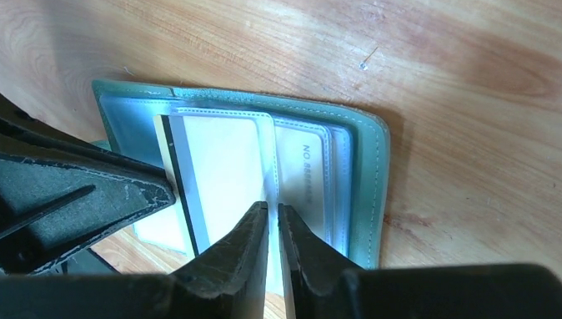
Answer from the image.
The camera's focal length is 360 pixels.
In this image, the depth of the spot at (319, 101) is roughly 5.3 in.
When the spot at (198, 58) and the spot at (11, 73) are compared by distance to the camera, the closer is the spot at (198, 58).
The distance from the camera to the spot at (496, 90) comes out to 4.0 in.
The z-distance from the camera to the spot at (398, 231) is 5.5 in.
